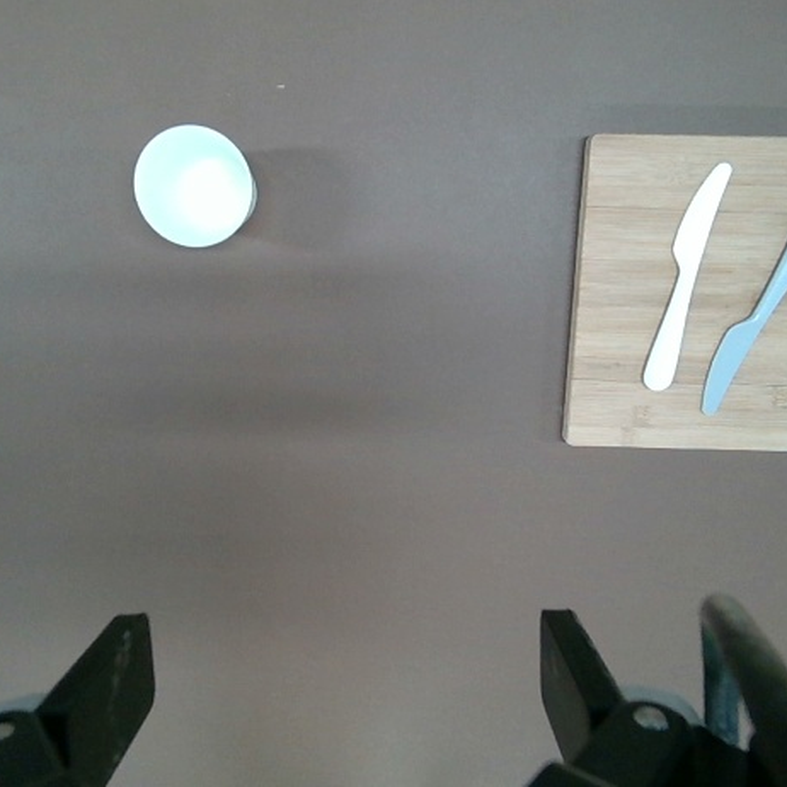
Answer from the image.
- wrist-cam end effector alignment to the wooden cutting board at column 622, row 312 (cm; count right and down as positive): (19, -7)
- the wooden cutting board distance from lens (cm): 50
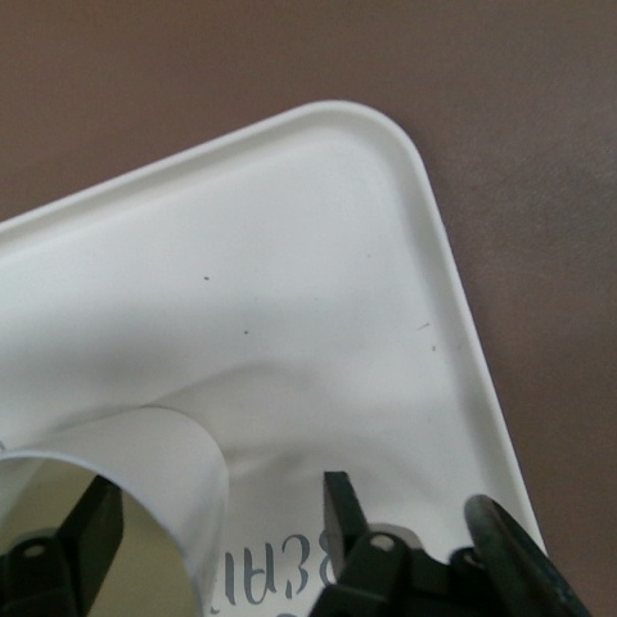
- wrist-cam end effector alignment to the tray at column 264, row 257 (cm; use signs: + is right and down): (2, -8)
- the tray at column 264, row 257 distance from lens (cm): 19
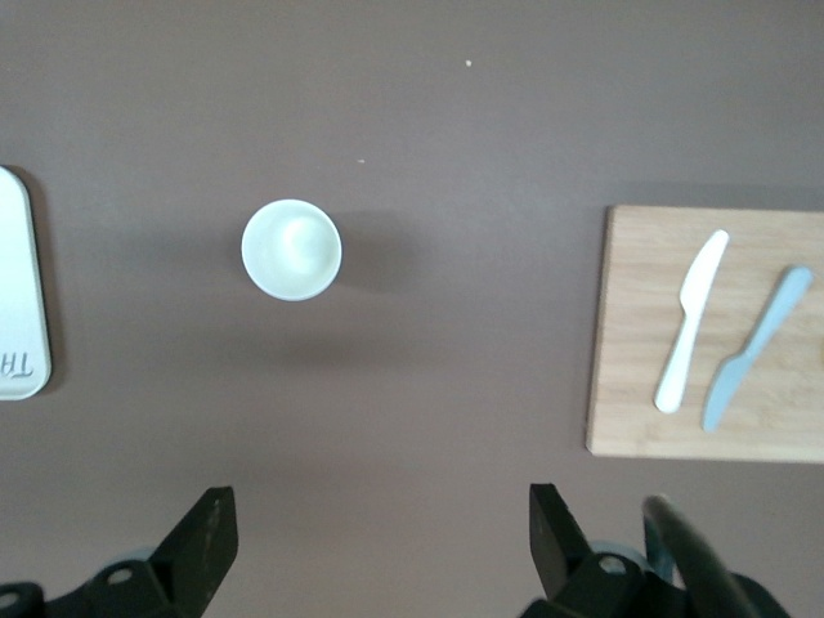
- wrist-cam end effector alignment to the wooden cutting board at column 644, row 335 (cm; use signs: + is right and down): (23, 0)
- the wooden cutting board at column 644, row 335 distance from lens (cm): 46
